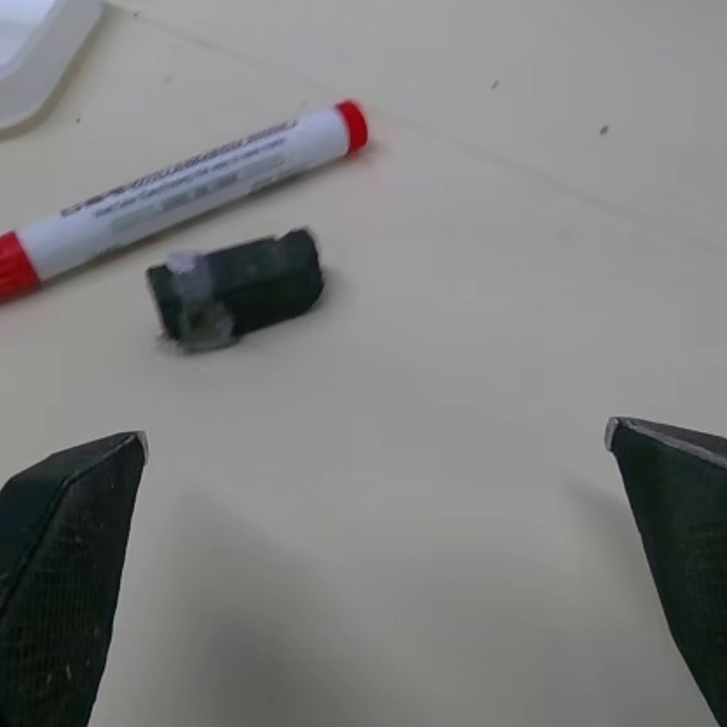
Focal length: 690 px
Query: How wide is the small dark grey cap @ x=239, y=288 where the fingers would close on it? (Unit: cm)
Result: 1.9 centimetres.
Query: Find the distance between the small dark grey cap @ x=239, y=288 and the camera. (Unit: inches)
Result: 5.7 inches.
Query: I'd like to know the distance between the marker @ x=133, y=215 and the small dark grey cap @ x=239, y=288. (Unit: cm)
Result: 3.7 centimetres.
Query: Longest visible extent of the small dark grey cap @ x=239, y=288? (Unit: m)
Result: 0.036 metres.
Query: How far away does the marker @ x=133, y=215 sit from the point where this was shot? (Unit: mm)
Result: 162 millimetres.
